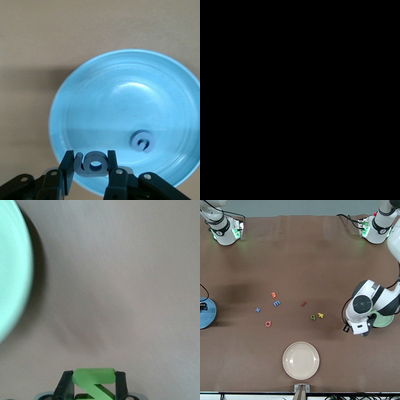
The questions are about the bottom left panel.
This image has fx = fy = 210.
* **farther one between the surface at <187, 217> and the green Z-shaped letter seen at <94, 388>:** The surface at <187, 217>.
* **lens-to-surface at <129, 277> distance:** 21.4 cm.
* **depth of the surface at <35, 283>:** 22.6 cm.
* **the surface at <136, 217> distance to camera:** 21.3 cm.
